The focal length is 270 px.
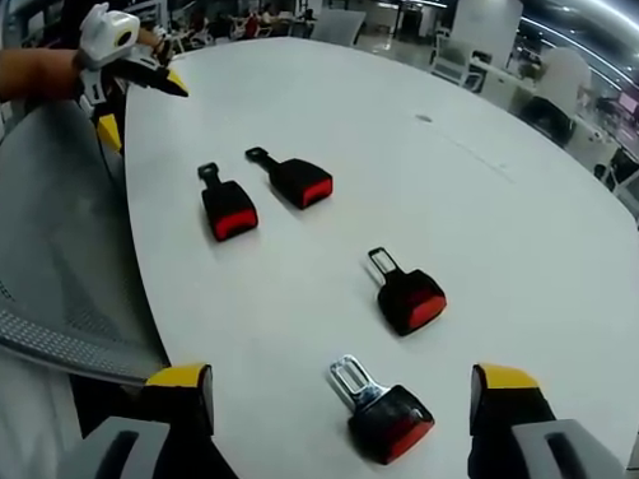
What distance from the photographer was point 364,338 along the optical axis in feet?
0.737

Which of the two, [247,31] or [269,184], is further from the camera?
[247,31]

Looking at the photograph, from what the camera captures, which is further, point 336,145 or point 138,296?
point 336,145

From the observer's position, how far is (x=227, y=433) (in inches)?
6.18

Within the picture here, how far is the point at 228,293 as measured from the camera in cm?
24.4

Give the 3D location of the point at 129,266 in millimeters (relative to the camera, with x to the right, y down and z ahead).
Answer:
(-219, 27, 254)

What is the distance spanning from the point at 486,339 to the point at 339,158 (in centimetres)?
34.5

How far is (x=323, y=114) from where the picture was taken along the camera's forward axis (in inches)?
22.41

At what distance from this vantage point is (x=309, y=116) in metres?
0.554

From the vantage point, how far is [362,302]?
250 mm

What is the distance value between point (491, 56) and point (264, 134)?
10.681ft

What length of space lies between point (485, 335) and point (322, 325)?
0.171 m

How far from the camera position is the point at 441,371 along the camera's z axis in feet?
0.668

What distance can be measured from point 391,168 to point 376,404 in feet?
1.194

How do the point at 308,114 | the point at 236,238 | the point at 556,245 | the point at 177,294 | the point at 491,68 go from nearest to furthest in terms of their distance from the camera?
the point at 177,294
the point at 236,238
the point at 556,245
the point at 308,114
the point at 491,68

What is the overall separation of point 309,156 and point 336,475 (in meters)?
0.425

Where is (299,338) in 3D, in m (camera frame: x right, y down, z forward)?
(-0.017, 0.084, 0.221)

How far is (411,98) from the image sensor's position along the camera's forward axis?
2.440 ft

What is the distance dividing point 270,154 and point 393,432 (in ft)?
1.352

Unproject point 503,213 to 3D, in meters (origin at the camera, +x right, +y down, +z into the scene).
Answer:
(0.316, -0.051, 0.389)

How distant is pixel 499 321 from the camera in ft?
0.791

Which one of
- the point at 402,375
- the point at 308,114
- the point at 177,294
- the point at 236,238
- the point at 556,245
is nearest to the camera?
the point at 402,375
